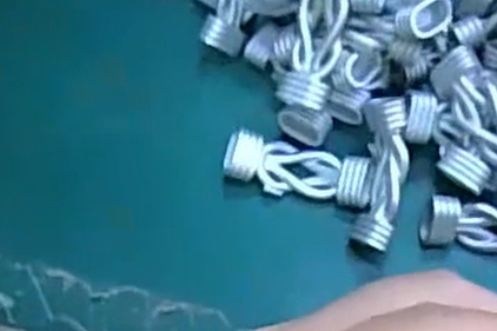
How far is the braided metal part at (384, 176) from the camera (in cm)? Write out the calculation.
Opposite edges: (392, 98), (374, 255)
True span ~ 4.7 cm
Span in pixels = sqrt((392 - 374)**2 + (255 - 98)**2) = 158 px
Focal length ~ 890 px
Distance = focal length * true span / span in pixels = 890 * 4.7 / 158 = 26.5 cm
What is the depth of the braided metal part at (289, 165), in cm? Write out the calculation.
Opposite edges: (224, 155), (371, 189)
True span ~ 4.6 cm
Span in pixels = sqrt((371 - 224)**2 + (189 - 155)**2) = 151 px
Distance = focal length * true span / span in pixels = 890 * 4.6 / 151 = 27.1 cm
